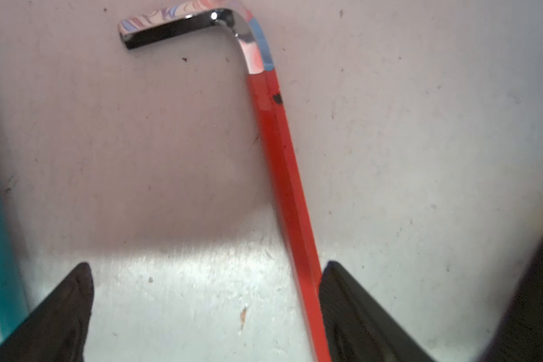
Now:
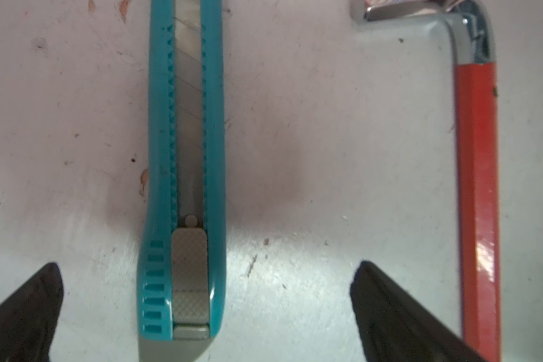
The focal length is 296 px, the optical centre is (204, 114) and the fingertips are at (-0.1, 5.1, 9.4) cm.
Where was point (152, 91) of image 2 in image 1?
out of view
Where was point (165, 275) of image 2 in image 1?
out of view
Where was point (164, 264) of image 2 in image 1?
out of view
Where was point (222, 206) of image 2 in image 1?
[11, 273]
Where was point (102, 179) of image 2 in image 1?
out of view
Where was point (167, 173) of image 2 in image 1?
out of view
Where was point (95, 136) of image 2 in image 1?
out of view
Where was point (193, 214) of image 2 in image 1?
out of view
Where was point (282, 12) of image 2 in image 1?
[47, 51]
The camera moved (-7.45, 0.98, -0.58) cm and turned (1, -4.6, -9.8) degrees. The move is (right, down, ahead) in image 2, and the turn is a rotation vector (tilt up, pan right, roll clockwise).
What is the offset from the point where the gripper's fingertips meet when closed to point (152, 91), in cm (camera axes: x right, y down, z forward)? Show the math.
In image 1: out of view, so can't triangulate
Depth ≈ 10.9 cm
Right of the camera = (x - centre x) * depth / focal length = (152 - 204) * 10.9 / 296 = -1.9 cm
Down from the camera = (y - centre y) * depth / focal length = (91 - 114) * 10.9 / 296 = -0.8 cm
Offset = (right, down, depth) - fingertips = (-1.9, -0.8, 10.9) - (-0.1, 5.1, 9.4) = (-1.8, -5.9, 1.5) cm
Between the fingers? no
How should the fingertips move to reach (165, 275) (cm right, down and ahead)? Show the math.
In image 1: out of view, so can't triangulate
Depth ≈ 11.0 cm
Right of the camera ≈ -1.5 cm
Down from the camera ≈ 5.6 cm
Offset = (right, down, depth) - fingertips = (-1.5, 5.6, 11.0) - (-0.1, 5.1, 9.4) = (-1.4, 0.5, 1.6) cm
Between the fingers? maybe
